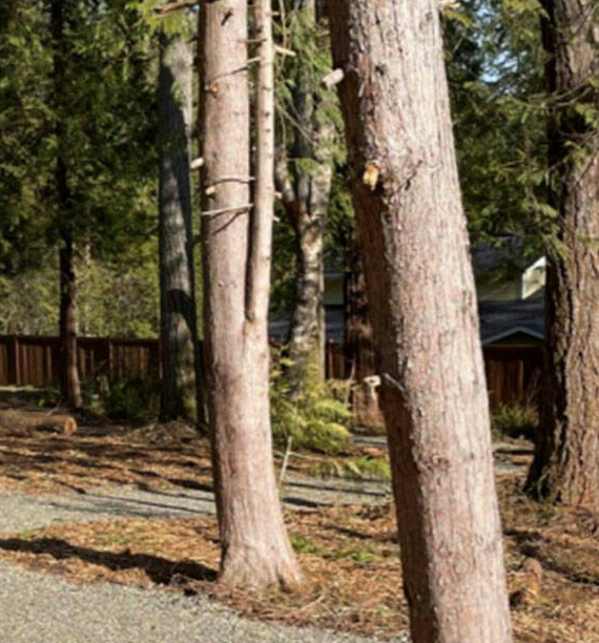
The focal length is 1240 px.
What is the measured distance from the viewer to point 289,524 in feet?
33.9

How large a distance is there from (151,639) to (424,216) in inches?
192

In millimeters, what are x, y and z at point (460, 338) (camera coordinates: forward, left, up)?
(2203, -284, -33)

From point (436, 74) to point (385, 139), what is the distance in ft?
0.56

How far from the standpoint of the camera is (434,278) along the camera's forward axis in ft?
7.17

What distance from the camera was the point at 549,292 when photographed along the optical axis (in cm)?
1074

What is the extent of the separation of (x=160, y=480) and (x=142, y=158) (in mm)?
9171

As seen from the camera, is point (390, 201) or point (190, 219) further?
point (190, 219)

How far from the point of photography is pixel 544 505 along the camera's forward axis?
10.4 m

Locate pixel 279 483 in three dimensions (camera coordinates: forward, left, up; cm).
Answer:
(853, 14, -113)

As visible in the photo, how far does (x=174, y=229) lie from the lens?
18.8 meters

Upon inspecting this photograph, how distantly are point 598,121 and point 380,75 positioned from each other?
7.85 metres

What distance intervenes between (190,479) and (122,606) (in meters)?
6.29

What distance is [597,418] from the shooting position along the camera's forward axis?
34.6 ft

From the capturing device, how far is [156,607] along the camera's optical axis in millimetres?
7348

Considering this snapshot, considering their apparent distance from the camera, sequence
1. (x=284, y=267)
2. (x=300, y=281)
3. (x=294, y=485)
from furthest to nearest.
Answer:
1. (x=284, y=267)
2. (x=300, y=281)
3. (x=294, y=485)

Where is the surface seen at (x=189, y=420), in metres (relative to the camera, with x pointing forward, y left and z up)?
(18.19, 1.62, -1.47)

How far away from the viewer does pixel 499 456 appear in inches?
651

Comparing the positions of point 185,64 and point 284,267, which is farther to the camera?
point 284,267

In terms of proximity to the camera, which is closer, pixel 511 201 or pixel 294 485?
pixel 511 201

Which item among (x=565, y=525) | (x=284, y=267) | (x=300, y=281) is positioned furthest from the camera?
(x=284, y=267)

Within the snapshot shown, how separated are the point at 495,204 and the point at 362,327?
8.54 m

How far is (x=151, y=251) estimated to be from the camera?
111 ft
